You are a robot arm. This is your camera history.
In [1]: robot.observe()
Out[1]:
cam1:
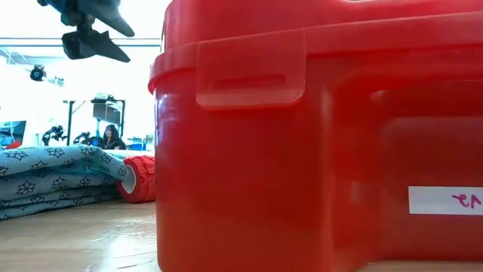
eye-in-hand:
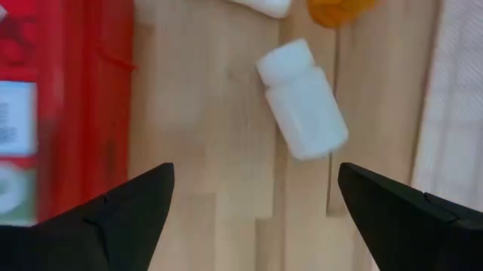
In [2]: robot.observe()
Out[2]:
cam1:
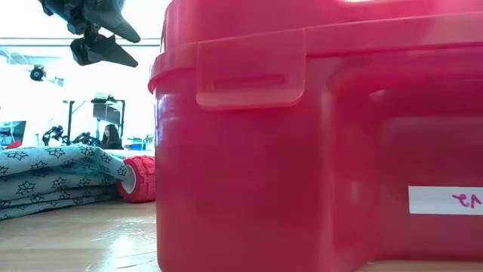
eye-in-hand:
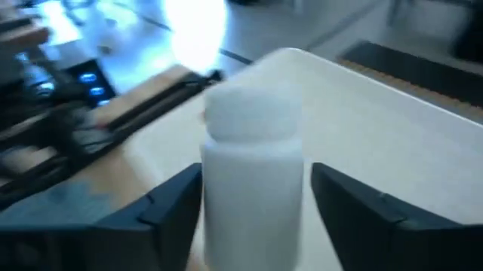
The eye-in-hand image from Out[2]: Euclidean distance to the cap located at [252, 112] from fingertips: 3.5 cm
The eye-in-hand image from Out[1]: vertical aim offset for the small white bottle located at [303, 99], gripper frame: up by 2.3 cm
